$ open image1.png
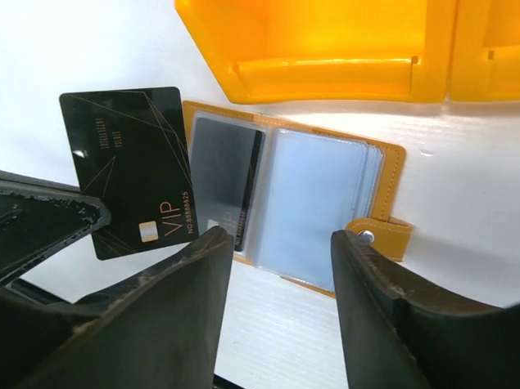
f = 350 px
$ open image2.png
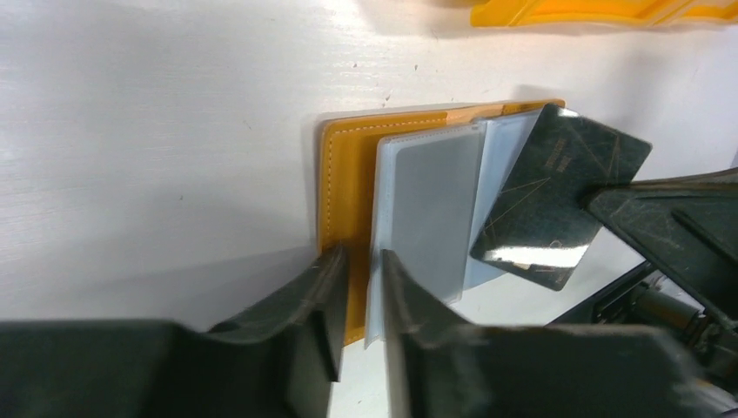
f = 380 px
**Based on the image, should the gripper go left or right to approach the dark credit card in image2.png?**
right

